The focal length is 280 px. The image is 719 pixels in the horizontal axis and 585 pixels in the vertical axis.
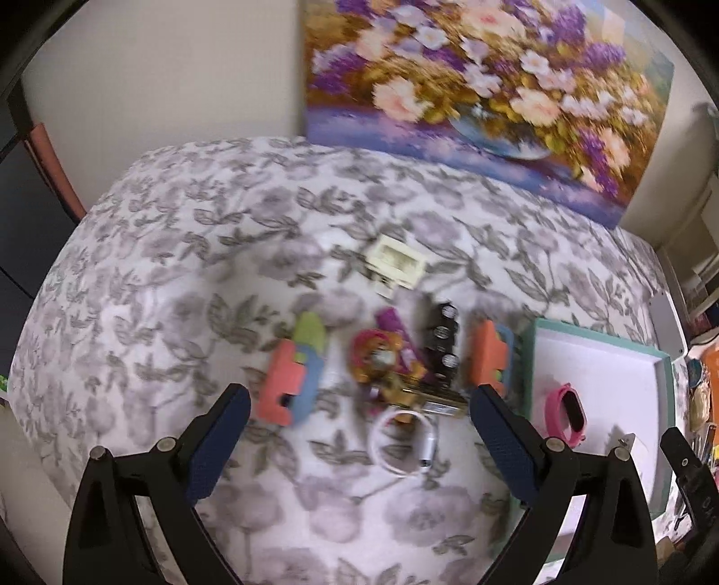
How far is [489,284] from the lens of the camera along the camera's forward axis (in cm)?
27.4

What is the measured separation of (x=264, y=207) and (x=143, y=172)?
0.404 m

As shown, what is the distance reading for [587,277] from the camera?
283 mm

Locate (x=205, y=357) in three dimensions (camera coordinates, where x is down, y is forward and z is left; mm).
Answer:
(46, 233, 147)

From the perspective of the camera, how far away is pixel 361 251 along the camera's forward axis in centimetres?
29.2

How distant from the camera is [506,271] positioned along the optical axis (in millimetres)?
283

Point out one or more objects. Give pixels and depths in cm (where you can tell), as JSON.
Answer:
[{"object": "grey floral cloth", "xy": [179, 279], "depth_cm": 27.0}, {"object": "coiled white cable", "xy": [404, 441]}]

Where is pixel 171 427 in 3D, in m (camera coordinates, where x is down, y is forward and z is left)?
(0.111, 0.198, 0.176)

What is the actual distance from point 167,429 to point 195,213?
0.955 ft

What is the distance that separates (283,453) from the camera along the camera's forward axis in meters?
0.197

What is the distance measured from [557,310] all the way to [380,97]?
0.377m

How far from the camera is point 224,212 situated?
12.92 inches

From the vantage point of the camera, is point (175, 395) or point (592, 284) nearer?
point (175, 395)

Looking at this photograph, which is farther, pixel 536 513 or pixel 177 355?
pixel 177 355

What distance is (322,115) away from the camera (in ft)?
1.189

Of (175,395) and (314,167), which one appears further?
(314,167)

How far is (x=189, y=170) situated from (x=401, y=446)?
1.766ft

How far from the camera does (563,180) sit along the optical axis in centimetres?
31.9
